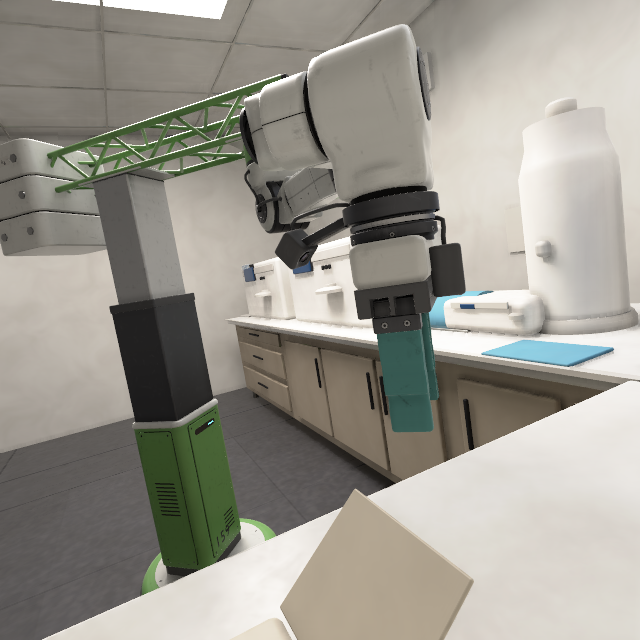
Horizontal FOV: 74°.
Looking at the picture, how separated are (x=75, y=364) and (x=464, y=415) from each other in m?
4.138

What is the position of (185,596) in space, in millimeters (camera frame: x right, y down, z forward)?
(-162, 332, 504)

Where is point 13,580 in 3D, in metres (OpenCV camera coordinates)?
(-1.508, 1.281, 2.066)

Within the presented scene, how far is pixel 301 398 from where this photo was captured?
3.102 metres

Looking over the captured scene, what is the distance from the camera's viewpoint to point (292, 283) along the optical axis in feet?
10.271

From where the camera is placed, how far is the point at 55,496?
9.632ft

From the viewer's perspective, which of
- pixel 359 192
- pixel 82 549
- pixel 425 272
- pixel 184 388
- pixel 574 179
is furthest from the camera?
pixel 82 549

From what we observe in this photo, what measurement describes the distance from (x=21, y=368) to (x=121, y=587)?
3135mm

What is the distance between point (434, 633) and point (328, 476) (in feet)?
7.998

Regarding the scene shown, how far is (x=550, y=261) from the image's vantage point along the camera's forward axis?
1.494 meters

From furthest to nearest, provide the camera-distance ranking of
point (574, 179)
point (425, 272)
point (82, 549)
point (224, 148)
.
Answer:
point (224, 148) > point (82, 549) > point (574, 179) > point (425, 272)

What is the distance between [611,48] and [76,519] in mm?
3912

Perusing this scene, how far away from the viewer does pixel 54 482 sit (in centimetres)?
318.1

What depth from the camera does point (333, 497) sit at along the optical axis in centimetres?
235.4

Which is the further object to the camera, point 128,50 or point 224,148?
point 224,148

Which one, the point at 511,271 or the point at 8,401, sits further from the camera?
the point at 8,401

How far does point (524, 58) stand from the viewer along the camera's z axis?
246.1 cm

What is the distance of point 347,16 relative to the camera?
298.4cm

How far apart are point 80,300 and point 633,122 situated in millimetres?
4681

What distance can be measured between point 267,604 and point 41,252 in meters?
1.114

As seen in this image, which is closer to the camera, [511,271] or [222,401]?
[511,271]

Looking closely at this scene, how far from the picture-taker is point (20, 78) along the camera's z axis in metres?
3.105

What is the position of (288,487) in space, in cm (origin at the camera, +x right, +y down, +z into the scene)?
(-19.1, 101.5, 254.5)
